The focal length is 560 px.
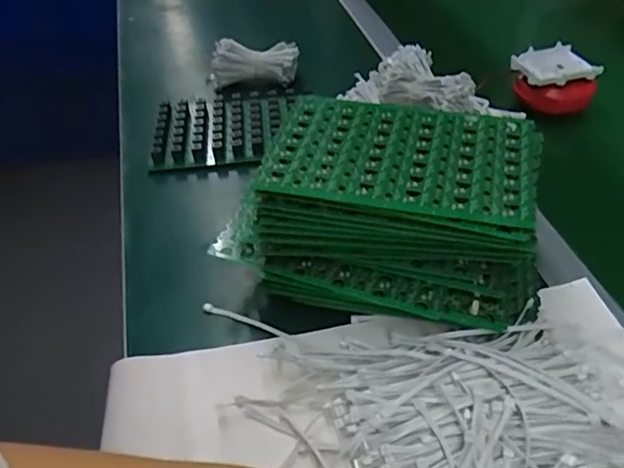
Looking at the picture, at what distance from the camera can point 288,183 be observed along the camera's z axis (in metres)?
0.371

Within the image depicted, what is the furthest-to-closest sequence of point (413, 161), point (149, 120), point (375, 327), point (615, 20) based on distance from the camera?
point (615, 20)
point (149, 120)
point (375, 327)
point (413, 161)

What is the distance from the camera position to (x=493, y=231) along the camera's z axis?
345 mm

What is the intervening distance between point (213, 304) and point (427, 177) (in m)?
0.206

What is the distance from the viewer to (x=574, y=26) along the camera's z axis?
115.1 centimetres

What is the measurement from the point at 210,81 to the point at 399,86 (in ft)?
0.793

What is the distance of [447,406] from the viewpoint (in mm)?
350

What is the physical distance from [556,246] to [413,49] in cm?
28.9

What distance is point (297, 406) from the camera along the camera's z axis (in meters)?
0.390

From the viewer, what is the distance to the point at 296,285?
0.421m

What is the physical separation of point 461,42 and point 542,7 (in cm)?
19.8

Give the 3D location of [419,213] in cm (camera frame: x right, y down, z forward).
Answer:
(6.7, -1.3, 35.2)

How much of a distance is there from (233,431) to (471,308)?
188 mm

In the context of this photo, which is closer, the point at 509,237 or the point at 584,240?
the point at 509,237

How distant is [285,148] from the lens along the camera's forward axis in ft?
1.298

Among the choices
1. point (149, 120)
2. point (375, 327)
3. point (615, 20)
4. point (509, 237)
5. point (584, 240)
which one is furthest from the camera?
point (615, 20)

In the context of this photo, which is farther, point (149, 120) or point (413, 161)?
point (149, 120)

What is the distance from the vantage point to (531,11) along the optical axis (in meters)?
1.274

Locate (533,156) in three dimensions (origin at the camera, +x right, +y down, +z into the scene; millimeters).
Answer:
(157, -55, 396)

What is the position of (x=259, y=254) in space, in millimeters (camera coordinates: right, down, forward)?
(-39, 15, 420)

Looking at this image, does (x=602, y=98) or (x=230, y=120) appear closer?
(x=230, y=120)

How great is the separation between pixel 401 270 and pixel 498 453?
0.442ft

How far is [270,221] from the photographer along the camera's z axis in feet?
1.287
